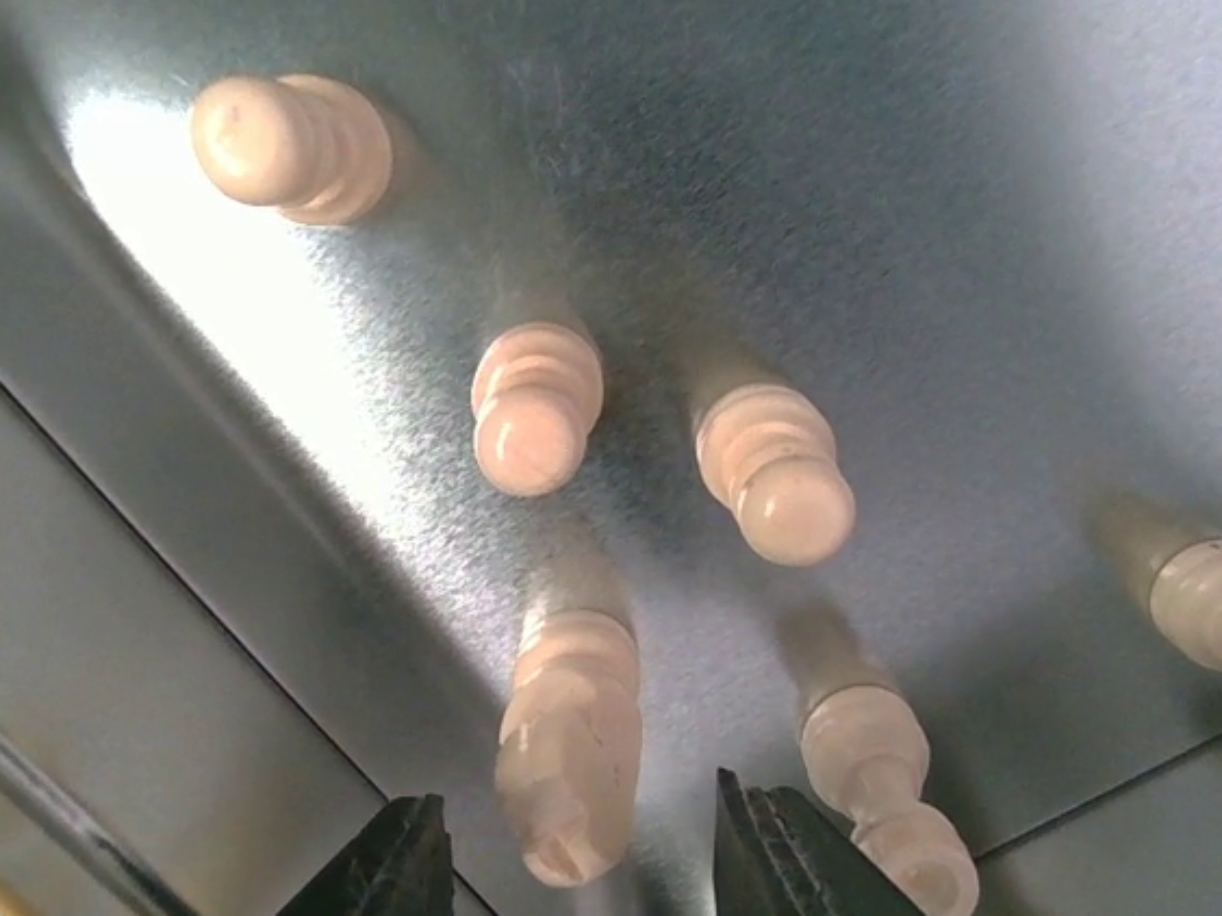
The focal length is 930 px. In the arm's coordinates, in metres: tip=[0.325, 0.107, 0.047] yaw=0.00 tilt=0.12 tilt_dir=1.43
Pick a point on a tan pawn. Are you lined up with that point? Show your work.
Tan pawn: at (773, 478)
Where the gripper would land: (602, 845)
Offset right in the picture ~ 0.017 m
Offset up in the picture ~ 0.037 m
Picture right, in the arm's axes = (cos(yaw), sin(yaw)) = (cos(0.00), sin(0.00)) = (1.000, 0.000)
Picture up, in the arm's axes = (-sin(yaw), cos(yaw)) = (0.000, 1.000)
Move = offset right * picture right + offset up * picture up = 0.017 * (1.000, 0.000) + 0.037 * (0.000, 1.000) = (0.017, 0.037) m
New position = tip + move = (0.325, 0.107) + (0.017, 0.037) = (0.342, 0.144) m
Distance to move = sqrt(0.017**2 + 0.037**2) = 0.041 m
Lined up (within 0.02 m)? 0.041 >= 0.02, so no
